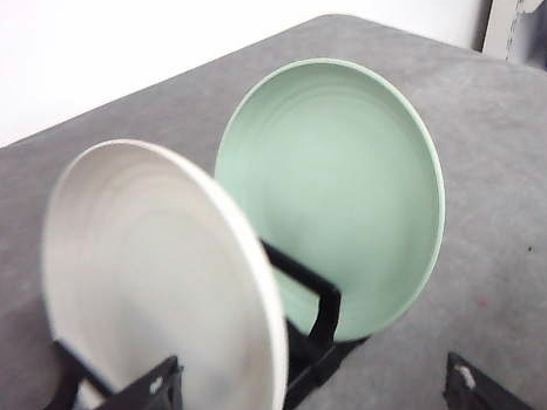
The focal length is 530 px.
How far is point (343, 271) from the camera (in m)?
0.404
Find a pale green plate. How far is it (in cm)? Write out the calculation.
Pixel: (326, 162)
Opposite edges: (265, 78), (423, 286)
Apparent size = sqrt((423 - 265)^2 + (286 - 78)^2) = 261 px
Real size ≈ 19.7 cm
Depth = focal length * real size / apparent size = 530 * 19.7 / 261 = 40.0 cm
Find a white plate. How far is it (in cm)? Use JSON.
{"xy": [156, 268], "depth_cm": 33.6}
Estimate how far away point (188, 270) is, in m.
0.319
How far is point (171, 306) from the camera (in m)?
0.334
